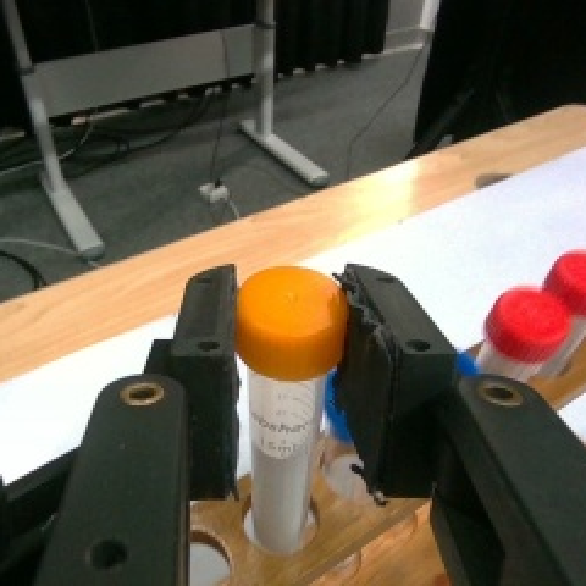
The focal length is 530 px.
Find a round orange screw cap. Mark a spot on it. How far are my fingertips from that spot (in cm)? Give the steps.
Where the fingertips would meet: pixel (284, 329), depth ≈ 11.4 cm
Round orange screw cap: pixel (291, 303), depth ≈ 8.8 cm
Ahead = object depth - fingertip depth = 8.8 - 11.4 = -2.6 cm
Right of the fingertips ≈ -0.1 cm
Down from the fingertips ≈ -0.6 cm
Straight-line distance = √(ahead² + right² + down²) = √((-2.6)² + (-0.1)² + (-0.6)²) = 2.7 cm
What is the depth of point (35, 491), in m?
0.064
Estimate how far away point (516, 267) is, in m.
0.377
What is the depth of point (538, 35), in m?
1.263
